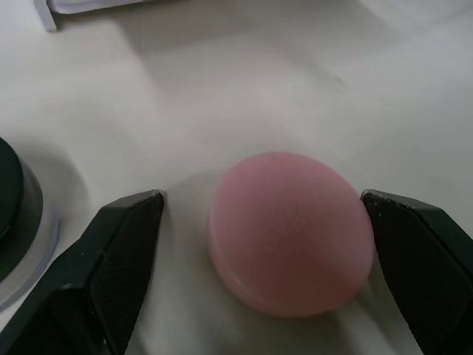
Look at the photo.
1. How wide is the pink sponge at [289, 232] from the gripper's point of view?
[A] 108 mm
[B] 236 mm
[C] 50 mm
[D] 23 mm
[C]
